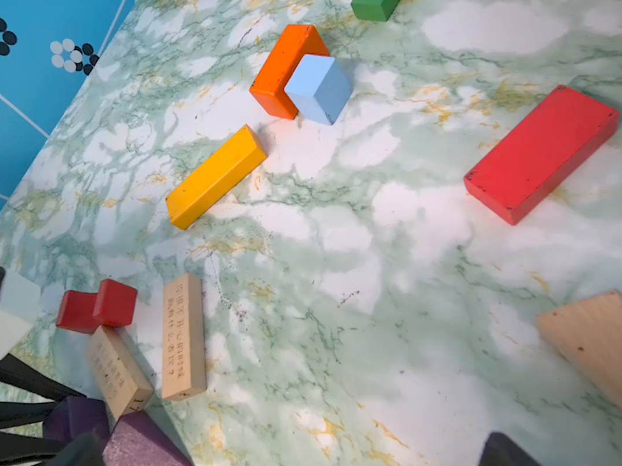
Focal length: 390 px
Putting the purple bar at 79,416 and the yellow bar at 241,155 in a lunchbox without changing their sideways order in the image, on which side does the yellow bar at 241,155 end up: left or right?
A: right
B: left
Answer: A: right
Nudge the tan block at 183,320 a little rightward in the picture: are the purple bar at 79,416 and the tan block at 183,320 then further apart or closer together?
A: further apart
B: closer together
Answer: A: further apart
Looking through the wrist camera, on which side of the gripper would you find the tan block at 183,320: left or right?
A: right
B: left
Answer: B: left
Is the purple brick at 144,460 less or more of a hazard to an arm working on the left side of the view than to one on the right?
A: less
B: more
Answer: B: more
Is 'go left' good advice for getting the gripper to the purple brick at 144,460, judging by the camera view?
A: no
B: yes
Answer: B: yes
